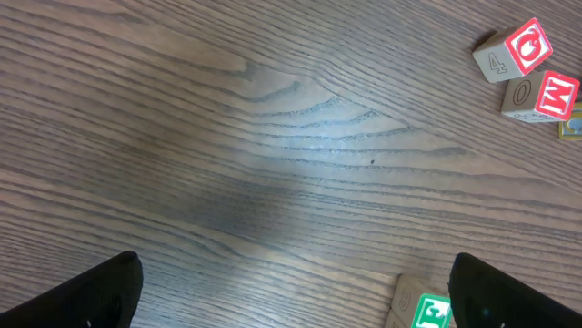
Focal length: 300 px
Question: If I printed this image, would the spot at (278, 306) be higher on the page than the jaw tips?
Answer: no

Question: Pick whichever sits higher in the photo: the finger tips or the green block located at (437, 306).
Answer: the finger tips

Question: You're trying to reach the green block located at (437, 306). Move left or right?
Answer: right

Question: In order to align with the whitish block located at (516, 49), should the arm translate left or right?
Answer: right

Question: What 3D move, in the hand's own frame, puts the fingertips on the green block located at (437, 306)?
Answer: 10.8 cm to the right / 11.6 cm down / 7.7 cm forward

